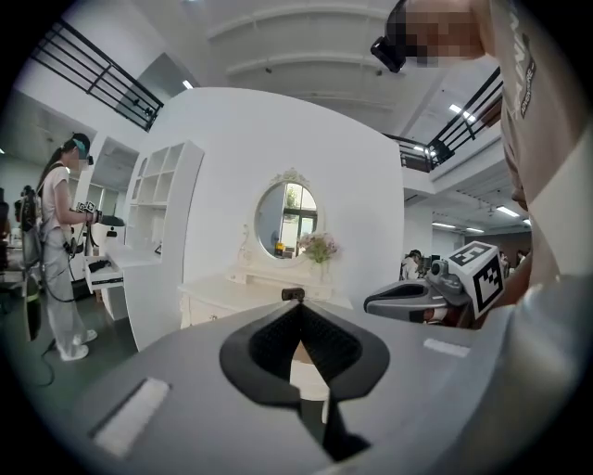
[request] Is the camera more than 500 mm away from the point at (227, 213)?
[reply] Yes.
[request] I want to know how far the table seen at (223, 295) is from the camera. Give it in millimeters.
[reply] 657 mm.
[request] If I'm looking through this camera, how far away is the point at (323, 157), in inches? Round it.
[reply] It's roughly 38 in from the lens.
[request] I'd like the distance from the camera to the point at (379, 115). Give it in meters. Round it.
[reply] Roughly 3.27 m from the viewpoint.
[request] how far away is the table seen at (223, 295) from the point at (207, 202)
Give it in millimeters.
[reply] It comes to 871 mm.
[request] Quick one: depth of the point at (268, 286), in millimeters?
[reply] I'd say 918 mm.
